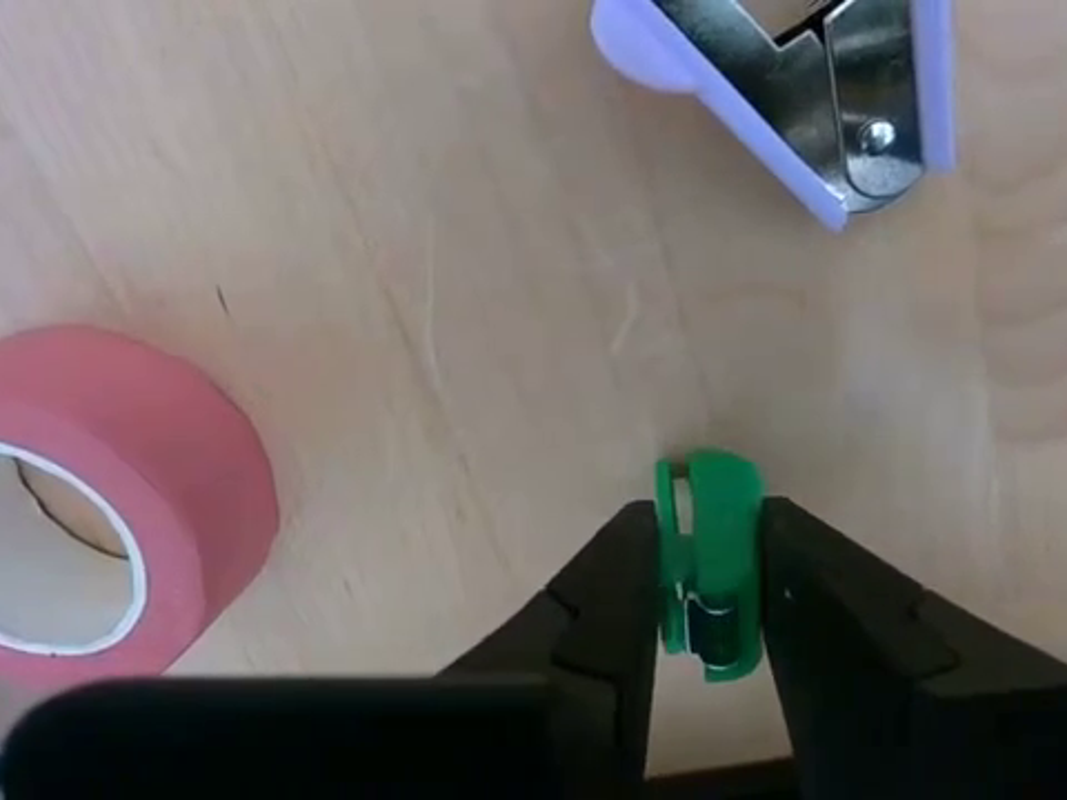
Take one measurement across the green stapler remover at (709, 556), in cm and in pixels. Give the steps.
Physical span ~ 3.7 cm
Endpoints: (709, 450), (709, 681)
Span in pixels = 681 - 450 = 231 px
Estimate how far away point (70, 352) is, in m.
0.117
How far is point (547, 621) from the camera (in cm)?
6.7
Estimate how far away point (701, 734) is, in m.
0.163
